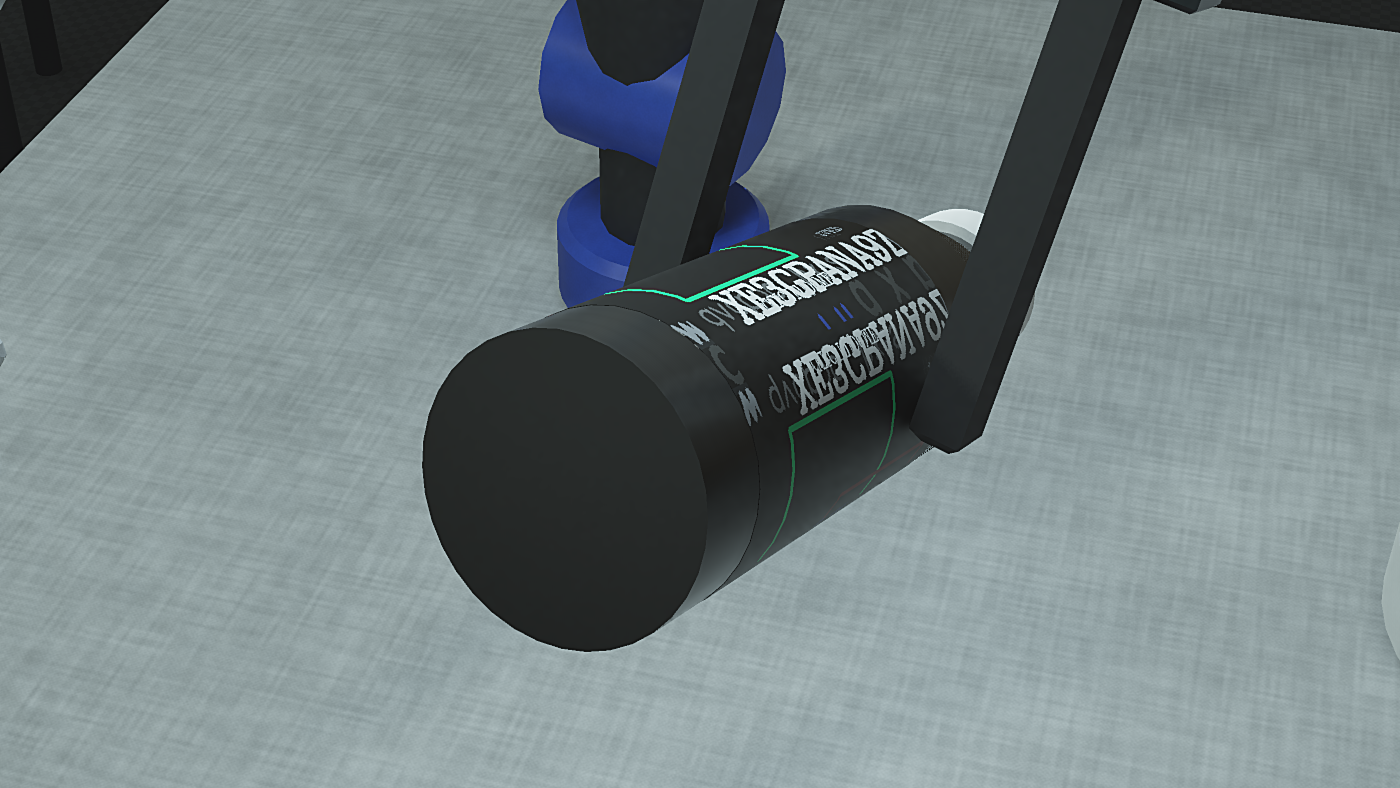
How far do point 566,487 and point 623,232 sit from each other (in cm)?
51.7

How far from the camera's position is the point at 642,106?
30.07 inches

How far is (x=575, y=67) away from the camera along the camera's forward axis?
2.538 feet

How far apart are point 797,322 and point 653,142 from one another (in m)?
0.454

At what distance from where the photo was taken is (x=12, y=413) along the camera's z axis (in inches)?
30.99

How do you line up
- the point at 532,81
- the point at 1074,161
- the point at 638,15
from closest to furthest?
the point at 1074,161
the point at 638,15
the point at 532,81

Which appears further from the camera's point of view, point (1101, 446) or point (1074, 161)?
point (1101, 446)

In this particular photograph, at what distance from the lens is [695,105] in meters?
0.354

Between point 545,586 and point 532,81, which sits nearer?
point 545,586

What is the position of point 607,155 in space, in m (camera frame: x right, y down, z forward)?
(-0.034, -0.087, 0.797)

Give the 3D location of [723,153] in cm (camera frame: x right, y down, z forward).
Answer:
(0.4, -3.9, 35.8)

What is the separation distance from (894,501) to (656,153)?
0.149 m

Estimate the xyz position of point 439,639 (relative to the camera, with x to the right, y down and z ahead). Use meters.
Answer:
(-0.084, 0.079, 0.700)

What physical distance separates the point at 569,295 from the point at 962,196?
7.14 inches

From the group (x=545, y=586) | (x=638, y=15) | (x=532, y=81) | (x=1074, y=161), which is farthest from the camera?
(x=532, y=81)

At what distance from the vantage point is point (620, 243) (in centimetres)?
81.4

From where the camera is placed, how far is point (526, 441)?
0.301 metres

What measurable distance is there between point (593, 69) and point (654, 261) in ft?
1.368

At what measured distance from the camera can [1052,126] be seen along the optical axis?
1.067 feet

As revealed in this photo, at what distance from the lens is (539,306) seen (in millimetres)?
841

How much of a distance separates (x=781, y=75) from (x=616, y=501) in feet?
1.703

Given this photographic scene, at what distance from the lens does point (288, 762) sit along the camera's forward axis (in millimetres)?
659
